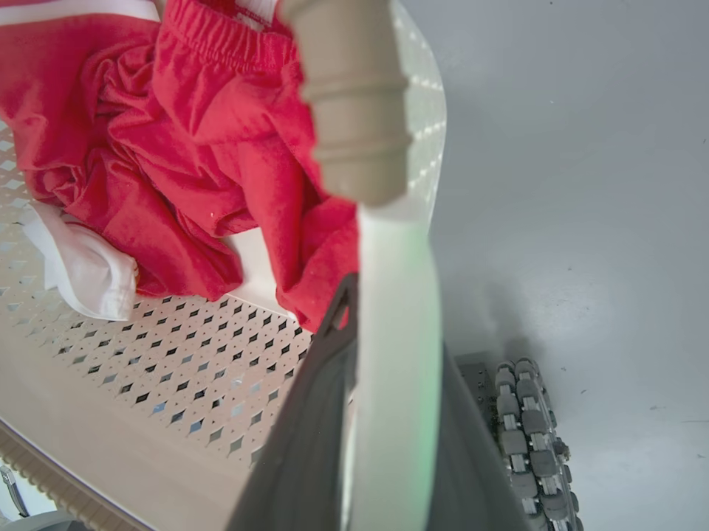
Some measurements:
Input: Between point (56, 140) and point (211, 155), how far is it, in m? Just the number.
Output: 0.100
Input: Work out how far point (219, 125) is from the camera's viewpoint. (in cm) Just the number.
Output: 18.8
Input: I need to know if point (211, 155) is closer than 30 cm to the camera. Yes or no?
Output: Yes
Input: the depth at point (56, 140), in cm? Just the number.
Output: 22.4
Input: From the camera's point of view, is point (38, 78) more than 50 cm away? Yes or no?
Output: No
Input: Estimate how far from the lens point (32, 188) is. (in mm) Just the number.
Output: 243
